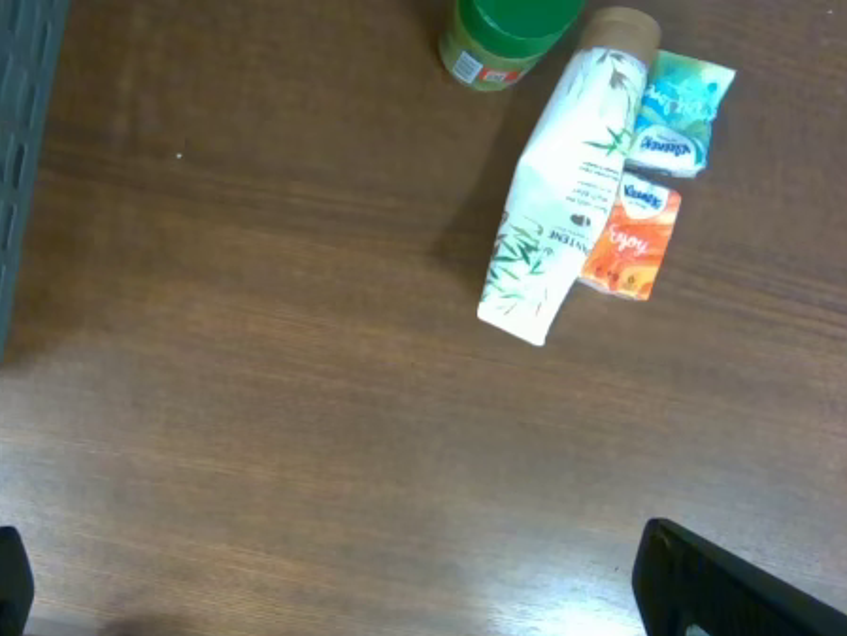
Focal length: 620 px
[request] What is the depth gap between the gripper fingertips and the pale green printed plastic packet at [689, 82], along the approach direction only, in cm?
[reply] 35.2 centimeters from the fingertips.
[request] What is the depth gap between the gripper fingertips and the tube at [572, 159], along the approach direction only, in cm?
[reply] 31.9 centimeters from the fingertips.
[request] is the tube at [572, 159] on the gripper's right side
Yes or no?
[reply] yes
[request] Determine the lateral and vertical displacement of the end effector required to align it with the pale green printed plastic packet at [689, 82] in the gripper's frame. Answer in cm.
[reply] It's 22.5 centimeters to the right and 5.0 centimeters up in the gripper's frame.
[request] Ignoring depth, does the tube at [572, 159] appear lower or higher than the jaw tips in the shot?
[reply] The tube at [572, 159] is higher in the shot.
